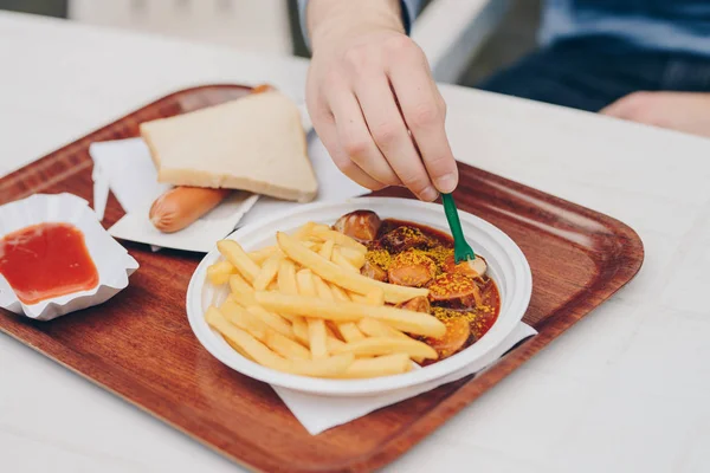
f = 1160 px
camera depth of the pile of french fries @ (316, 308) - 68.2cm
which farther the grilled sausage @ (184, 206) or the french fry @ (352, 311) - the grilled sausage
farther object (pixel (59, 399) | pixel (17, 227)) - pixel (17, 227)
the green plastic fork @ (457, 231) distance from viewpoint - 77.7cm
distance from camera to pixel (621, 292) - 78.2cm
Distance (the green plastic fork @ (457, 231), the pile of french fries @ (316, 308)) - 14.0cm
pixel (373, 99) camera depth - 75.7cm
